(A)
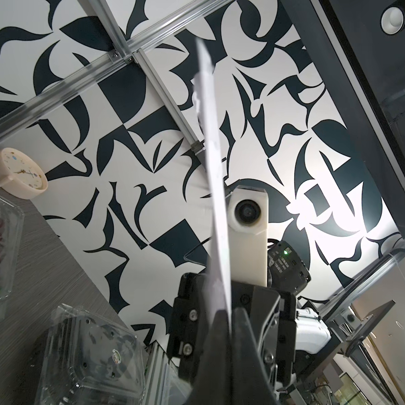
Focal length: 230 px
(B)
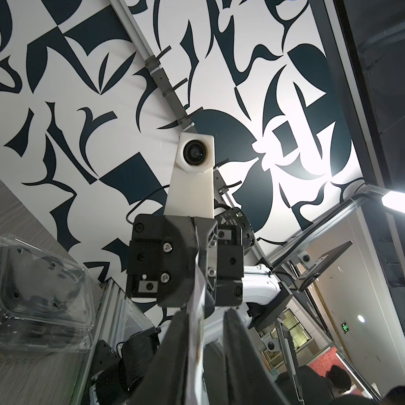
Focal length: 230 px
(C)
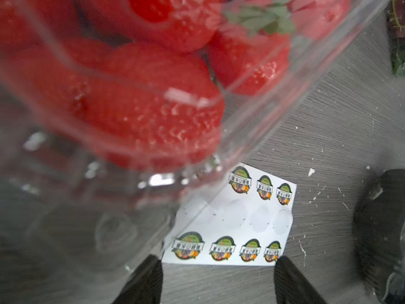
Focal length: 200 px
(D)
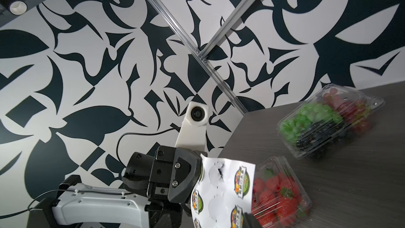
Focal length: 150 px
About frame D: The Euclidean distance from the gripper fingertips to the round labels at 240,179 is 1 inch.
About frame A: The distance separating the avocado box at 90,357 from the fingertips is 16 inches.
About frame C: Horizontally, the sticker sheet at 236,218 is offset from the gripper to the right.
